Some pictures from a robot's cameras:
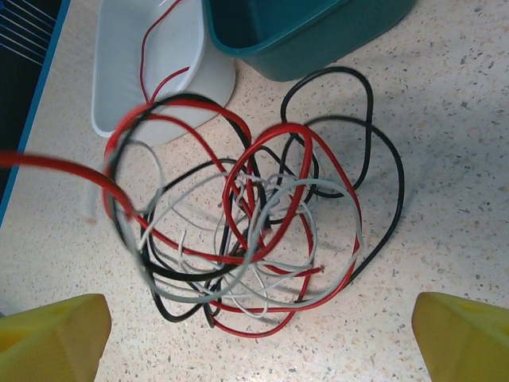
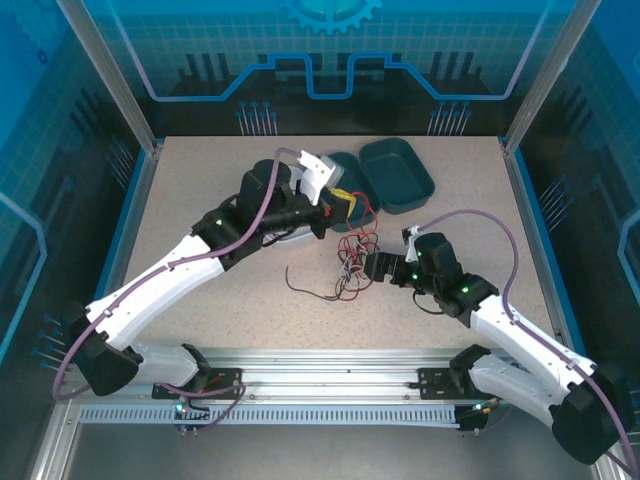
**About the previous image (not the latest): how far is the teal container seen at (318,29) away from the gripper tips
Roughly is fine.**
Approx. 19 centimeters

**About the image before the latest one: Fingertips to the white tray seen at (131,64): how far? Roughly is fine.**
Approx. 39 centimeters

